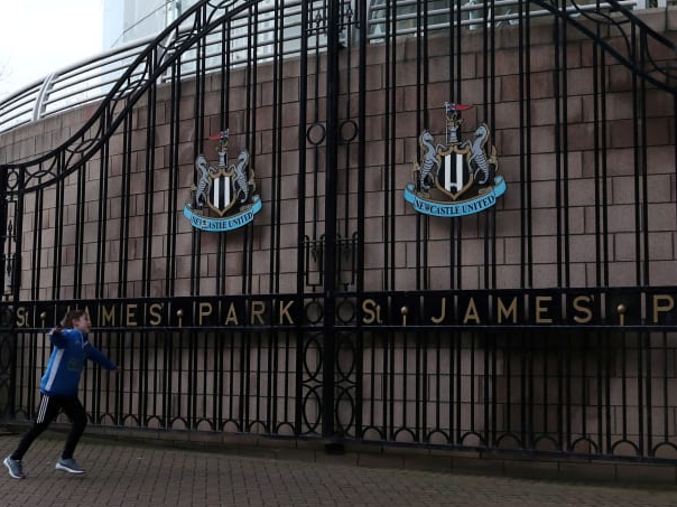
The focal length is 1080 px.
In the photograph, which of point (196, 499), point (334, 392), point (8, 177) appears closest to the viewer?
point (196, 499)

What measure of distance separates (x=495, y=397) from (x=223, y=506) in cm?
227

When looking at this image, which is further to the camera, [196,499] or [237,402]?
[237,402]

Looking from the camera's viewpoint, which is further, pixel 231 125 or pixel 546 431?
pixel 231 125

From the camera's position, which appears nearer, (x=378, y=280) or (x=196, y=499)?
(x=196, y=499)

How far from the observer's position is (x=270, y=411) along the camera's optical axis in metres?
9.57

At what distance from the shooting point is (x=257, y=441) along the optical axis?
9.82 meters

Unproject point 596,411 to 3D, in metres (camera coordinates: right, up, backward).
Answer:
(1.95, -1.19, -8.16)

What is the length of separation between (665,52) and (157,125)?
5040mm

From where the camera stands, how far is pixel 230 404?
958 cm

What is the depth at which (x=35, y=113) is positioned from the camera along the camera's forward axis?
43.1 ft

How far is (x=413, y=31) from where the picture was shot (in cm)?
930

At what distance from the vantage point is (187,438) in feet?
33.7

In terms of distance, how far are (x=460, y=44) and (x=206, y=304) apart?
10.7 ft

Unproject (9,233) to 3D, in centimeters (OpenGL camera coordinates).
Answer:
(-344, 21, -1150)

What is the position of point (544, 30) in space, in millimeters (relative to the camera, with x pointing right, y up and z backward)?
(1681, 1823, -8762)

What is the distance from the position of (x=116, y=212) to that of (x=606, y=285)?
5.33 metres

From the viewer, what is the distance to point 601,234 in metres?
8.43

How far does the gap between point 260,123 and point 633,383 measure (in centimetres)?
414

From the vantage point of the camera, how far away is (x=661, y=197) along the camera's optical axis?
815cm

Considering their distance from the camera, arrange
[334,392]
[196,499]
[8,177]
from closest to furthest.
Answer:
[196,499]
[334,392]
[8,177]

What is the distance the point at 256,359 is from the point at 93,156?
126 inches

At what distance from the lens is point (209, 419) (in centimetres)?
976
